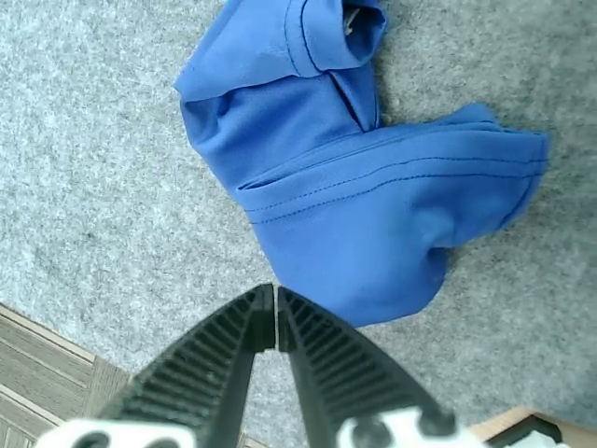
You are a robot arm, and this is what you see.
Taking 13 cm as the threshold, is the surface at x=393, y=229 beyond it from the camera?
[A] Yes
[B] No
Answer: A
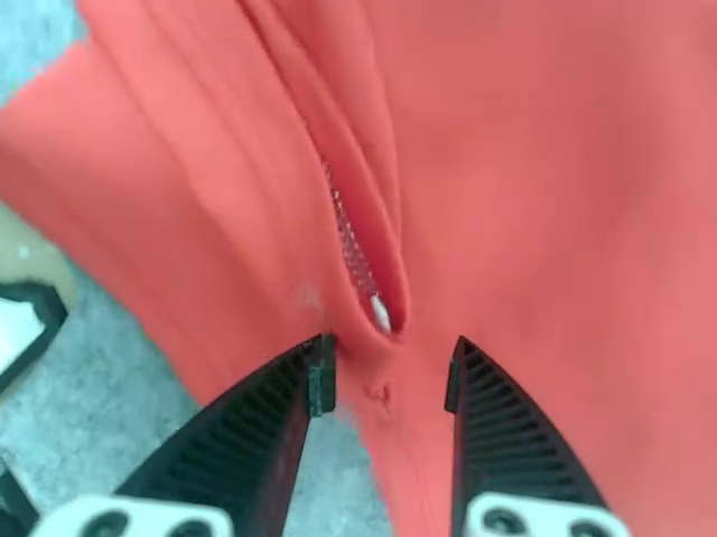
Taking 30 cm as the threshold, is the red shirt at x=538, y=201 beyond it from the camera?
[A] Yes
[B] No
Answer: B
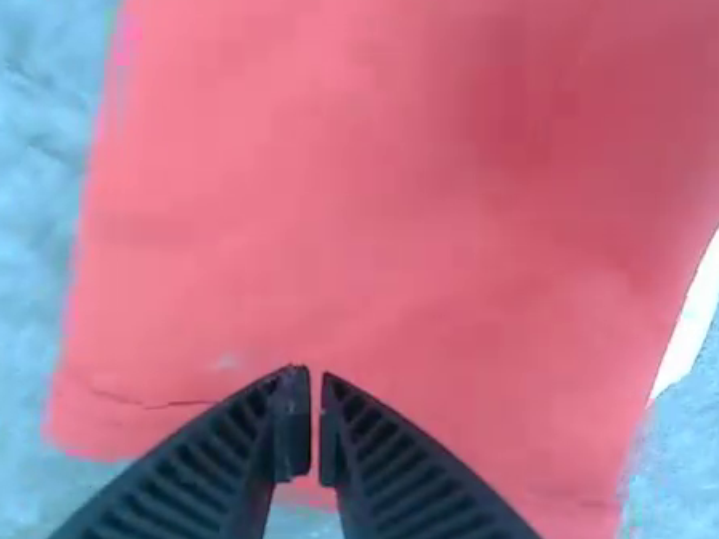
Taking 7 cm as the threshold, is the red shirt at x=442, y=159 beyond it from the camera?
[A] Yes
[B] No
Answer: A
